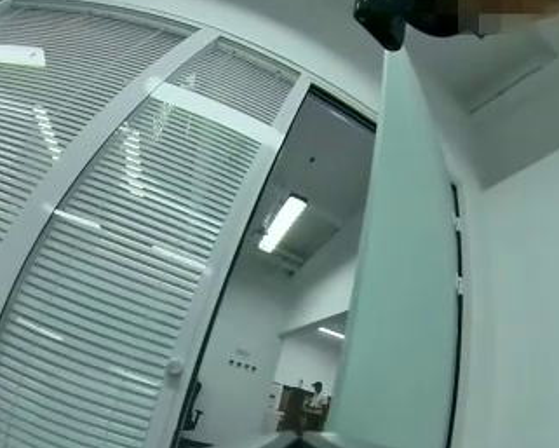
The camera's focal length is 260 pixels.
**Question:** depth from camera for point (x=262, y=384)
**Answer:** Roughly 3.11 meters

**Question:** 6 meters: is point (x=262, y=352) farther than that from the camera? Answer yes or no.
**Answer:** No

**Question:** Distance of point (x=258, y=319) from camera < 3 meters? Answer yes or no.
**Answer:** No

